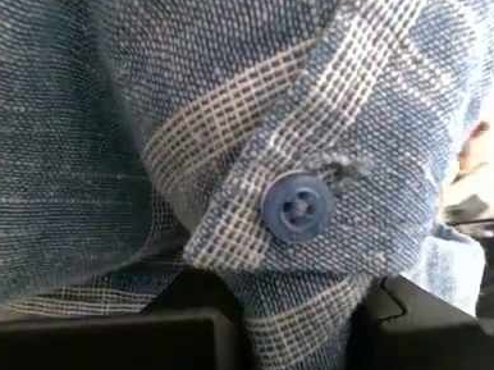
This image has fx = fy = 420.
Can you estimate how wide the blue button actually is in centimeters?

Roughly 1.1 centimeters.

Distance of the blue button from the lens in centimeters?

I'd say 6.5 centimeters.

